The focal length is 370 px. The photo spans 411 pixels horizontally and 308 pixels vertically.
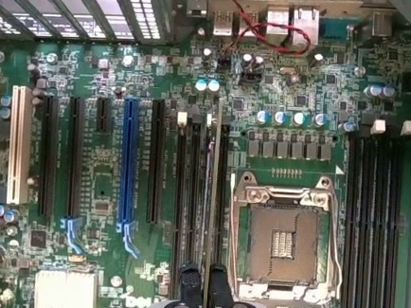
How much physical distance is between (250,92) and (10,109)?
17.8cm

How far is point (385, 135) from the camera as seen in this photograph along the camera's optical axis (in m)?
0.270

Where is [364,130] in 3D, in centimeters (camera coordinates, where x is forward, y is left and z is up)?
(26.7, -10.9, 1.6)

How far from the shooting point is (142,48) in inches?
11.01

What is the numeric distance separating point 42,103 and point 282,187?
0.185 metres

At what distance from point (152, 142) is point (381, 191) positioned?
167mm

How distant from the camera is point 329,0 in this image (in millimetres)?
249

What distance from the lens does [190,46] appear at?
28.1 cm

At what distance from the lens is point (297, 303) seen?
0.267 meters

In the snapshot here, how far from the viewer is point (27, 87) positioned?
26.1 cm

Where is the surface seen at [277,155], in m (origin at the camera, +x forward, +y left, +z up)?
(0.271, -0.051, -0.002)

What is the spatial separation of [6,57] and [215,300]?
0.814 feet

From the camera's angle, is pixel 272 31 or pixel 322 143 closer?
pixel 272 31

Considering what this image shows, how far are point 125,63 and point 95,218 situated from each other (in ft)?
0.387

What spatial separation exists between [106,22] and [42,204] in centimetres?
13.5

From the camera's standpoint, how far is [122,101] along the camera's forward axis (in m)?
0.277

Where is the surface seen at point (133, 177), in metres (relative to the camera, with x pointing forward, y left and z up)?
(0.272, 0.054, -0.018)

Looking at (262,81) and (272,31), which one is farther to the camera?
(262,81)

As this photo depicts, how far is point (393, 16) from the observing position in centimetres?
26.7

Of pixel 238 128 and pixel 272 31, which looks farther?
pixel 238 128

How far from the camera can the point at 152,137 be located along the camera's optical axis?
0.871 feet
